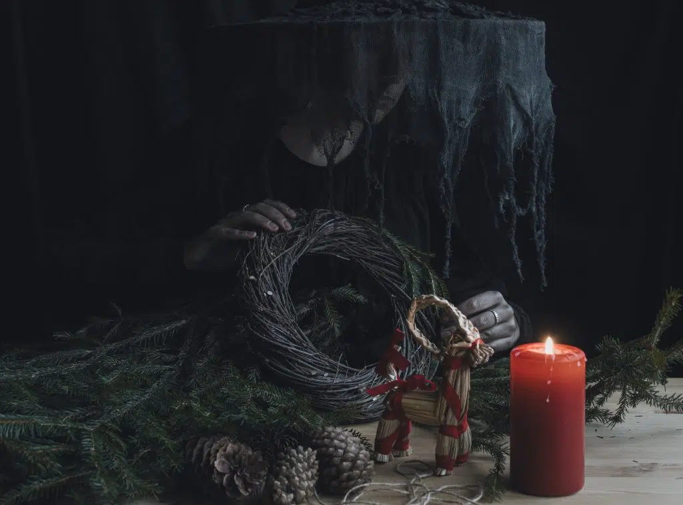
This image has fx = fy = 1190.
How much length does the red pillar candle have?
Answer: Around 0.17 metres
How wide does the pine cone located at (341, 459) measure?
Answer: Around 0.06 metres
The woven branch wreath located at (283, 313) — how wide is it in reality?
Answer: Around 0.27 metres
